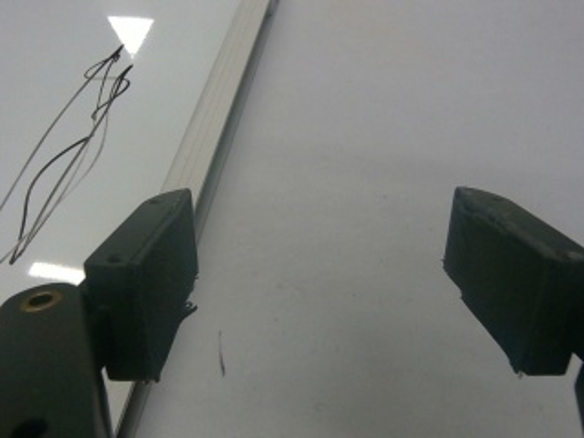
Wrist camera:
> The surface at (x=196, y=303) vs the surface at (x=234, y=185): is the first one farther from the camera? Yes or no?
No.
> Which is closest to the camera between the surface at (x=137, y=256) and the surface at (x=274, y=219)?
Of the surface at (x=137, y=256) and the surface at (x=274, y=219), the shallower in depth is the surface at (x=137, y=256).
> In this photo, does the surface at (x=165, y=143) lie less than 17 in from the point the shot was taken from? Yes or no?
Yes.
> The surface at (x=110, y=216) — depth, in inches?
The camera sees the surface at (x=110, y=216) at a depth of 6.5 in.
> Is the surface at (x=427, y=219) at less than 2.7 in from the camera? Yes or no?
No.
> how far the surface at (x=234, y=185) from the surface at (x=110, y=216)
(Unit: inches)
The Euclidean distance from the surface at (x=234, y=185) to the surface at (x=110, y=216) measures 2.1 in.
